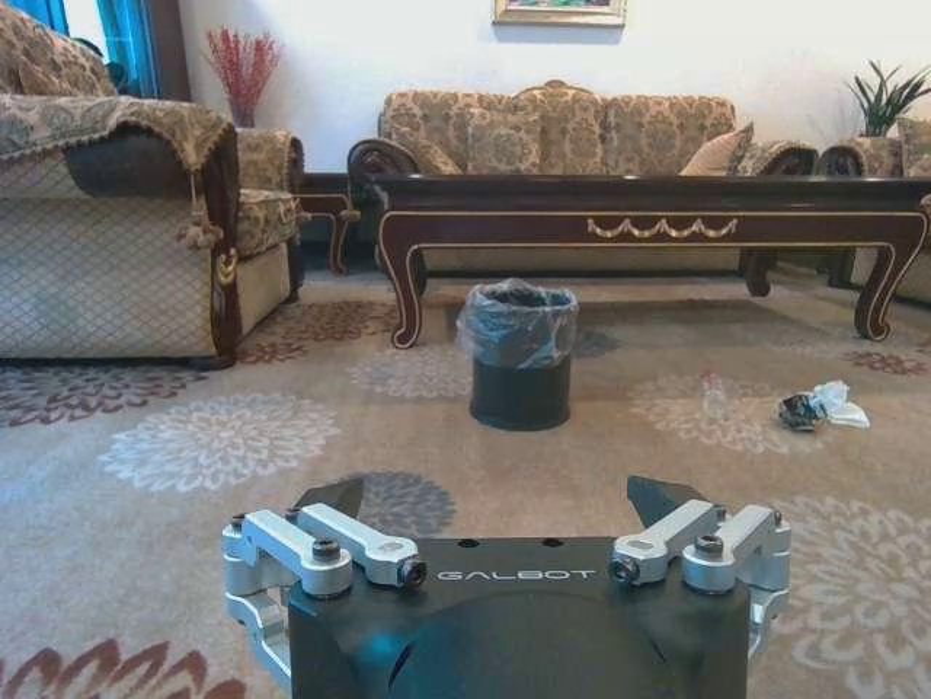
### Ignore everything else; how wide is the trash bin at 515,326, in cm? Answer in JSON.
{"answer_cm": 21.4}

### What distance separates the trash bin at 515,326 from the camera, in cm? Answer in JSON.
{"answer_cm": 115.0}

